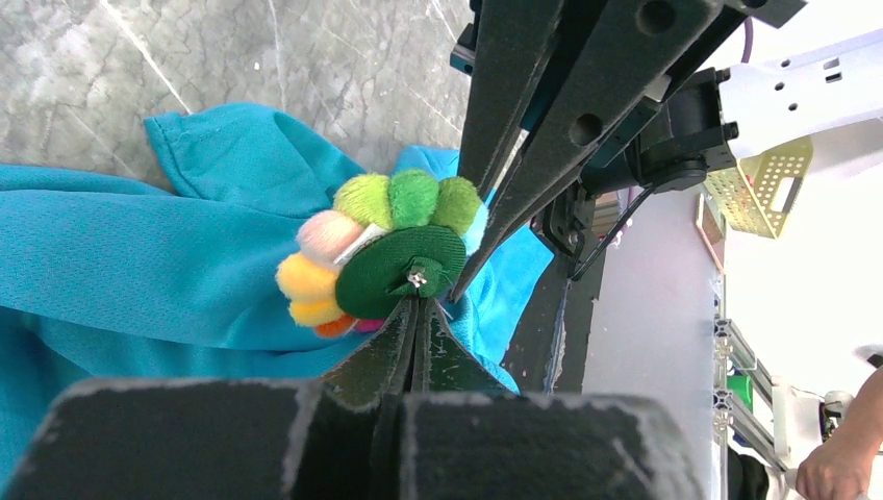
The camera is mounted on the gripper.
<question>Quick check: is the garment at (142, 297) left or right of the hand in the frame?</question>
<answer>left</answer>
<question>With a reach of 8 centimeters from the fingertips, would the gripper be unable to touch the small multicoloured brooch without moving the arm? Yes or no?</question>
<answer>no</answer>
